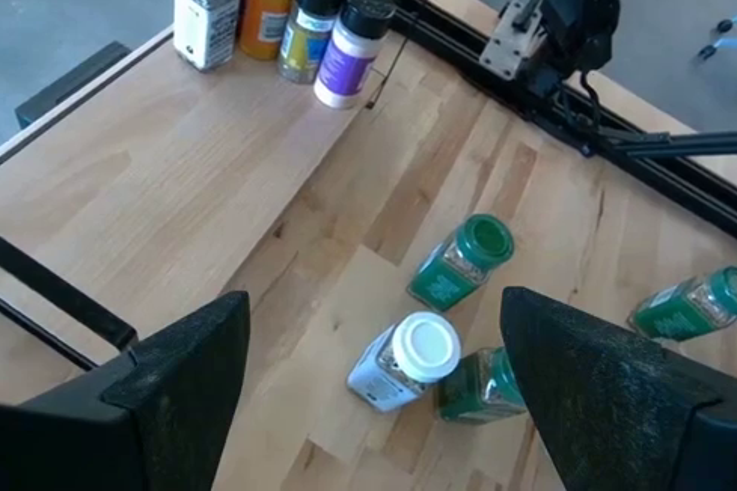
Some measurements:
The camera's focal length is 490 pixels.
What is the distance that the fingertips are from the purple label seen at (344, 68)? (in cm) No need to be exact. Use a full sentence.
The purple label seen at (344, 68) is located 38 cm from the end effector's fingertips.
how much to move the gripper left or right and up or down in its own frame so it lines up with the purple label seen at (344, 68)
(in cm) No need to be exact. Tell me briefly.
Move 1 cm to the right and 4 cm up.
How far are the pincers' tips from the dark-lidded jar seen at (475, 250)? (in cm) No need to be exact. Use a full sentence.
Measured at the fingertips, my distance to the dark-lidded jar seen at (475, 250) is 29 cm.
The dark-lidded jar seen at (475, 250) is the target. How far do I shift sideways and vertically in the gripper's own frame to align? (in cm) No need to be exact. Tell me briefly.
It's 11 cm to the right and 9 cm down.
